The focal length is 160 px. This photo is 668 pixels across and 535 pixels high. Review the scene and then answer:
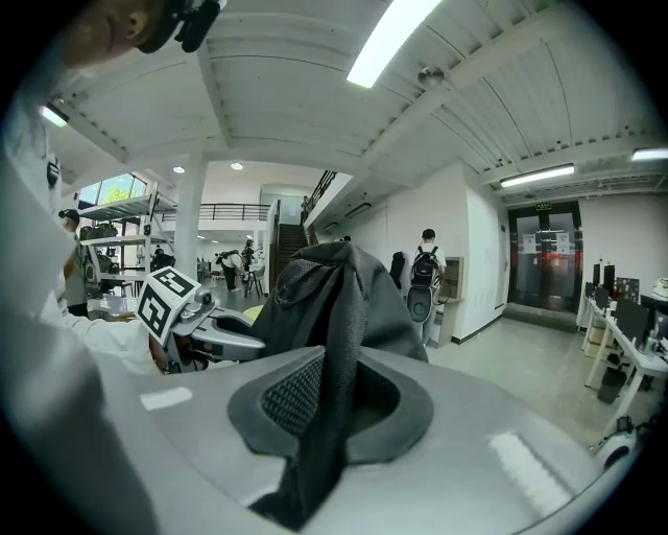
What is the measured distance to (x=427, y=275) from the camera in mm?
1704

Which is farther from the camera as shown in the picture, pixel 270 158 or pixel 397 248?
pixel 397 248

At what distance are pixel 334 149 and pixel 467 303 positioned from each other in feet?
9.668

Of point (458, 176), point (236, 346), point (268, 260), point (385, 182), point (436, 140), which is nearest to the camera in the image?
point (236, 346)

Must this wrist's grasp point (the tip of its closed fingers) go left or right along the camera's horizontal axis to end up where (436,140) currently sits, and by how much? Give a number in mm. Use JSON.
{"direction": "right", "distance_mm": 1355}

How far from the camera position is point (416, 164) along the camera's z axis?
2156mm

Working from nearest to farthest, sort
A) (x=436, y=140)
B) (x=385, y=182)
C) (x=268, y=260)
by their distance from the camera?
(x=436, y=140) → (x=385, y=182) → (x=268, y=260)

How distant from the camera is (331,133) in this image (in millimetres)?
1661

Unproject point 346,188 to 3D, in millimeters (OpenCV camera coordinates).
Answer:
(216, -1490, 2812)

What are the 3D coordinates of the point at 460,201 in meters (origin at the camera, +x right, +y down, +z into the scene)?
(1.855, -0.964, 1.849)

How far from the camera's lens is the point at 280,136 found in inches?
65.98

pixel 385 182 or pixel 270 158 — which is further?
pixel 385 182

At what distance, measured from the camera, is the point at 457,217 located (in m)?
1.919

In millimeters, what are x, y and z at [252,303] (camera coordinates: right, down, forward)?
(-1689, 754, 2956)

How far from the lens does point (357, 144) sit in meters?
1.874

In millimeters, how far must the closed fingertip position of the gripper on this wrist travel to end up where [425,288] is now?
1953

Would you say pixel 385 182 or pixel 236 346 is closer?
pixel 236 346

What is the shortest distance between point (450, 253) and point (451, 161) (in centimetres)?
147.4

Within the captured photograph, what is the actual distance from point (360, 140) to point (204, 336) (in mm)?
2477

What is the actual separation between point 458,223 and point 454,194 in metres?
0.452

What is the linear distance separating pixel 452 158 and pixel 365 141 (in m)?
1.386

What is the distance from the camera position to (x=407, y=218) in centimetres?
288.6

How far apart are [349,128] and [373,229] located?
263.7cm

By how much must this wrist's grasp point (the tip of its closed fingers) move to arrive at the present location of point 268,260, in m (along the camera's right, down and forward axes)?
(-1.538, -0.193, 3.415)

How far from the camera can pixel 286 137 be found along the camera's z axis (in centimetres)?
170.3

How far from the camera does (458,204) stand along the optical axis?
1.882m

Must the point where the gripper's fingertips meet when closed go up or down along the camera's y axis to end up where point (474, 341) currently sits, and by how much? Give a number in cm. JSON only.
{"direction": "down", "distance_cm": 113.1}
